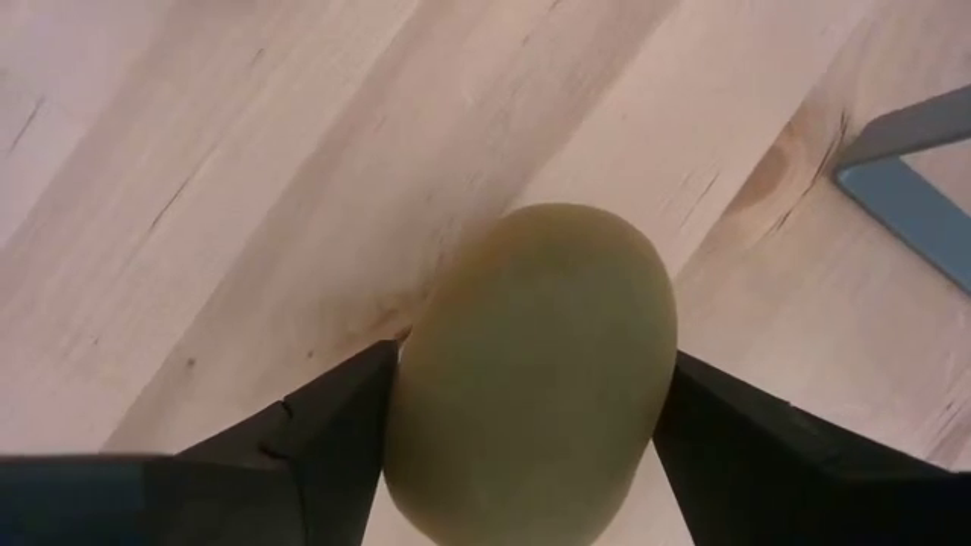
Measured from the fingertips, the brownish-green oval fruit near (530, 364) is 30 millimeters away.
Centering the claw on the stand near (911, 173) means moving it 100 millimeters to the right and 36 millimeters up.
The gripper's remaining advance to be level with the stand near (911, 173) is 31 millimeters.
